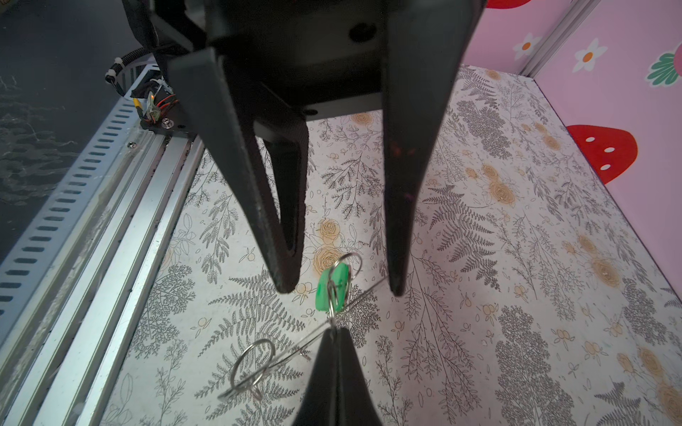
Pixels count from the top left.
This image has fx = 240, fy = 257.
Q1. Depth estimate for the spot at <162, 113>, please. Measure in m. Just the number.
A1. 0.34

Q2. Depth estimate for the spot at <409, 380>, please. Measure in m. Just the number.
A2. 0.24

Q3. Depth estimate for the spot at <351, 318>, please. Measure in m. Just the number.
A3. 0.26

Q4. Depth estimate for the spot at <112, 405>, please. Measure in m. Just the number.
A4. 0.20

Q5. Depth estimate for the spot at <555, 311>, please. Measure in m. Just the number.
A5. 0.31

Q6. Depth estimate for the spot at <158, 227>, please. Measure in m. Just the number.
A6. 0.28

